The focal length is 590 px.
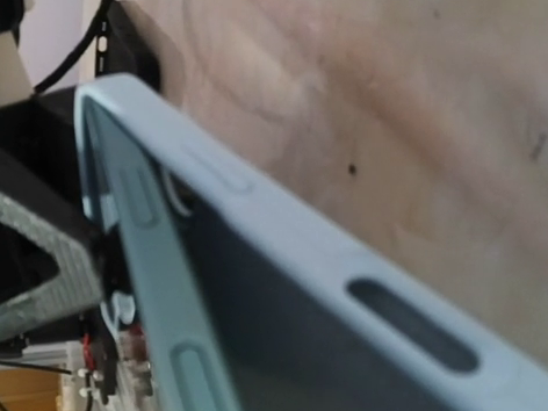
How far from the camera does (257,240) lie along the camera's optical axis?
85mm

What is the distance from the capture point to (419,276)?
12.6cm

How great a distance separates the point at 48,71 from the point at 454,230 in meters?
0.63

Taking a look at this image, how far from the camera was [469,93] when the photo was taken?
0.11m

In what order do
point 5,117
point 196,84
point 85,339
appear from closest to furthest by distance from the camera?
point 5,117 → point 196,84 → point 85,339

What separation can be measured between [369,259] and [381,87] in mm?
65

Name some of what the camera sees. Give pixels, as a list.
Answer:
- case (217, 288)

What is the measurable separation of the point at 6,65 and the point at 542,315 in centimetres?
17.8

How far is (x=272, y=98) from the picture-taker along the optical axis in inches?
7.30

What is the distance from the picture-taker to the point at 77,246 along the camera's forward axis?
0.12 meters

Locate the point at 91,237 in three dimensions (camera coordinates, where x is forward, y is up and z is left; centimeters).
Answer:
(12.1, -0.7, 3.8)

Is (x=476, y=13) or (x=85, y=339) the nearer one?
(x=476, y=13)

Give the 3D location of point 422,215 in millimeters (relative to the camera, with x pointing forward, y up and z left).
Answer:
(124, -2, -31)

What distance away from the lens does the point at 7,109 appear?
174mm

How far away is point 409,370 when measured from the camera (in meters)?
0.07

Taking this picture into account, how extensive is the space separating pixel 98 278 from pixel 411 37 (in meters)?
0.08

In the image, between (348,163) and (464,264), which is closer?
(464,264)

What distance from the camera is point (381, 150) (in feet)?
0.45
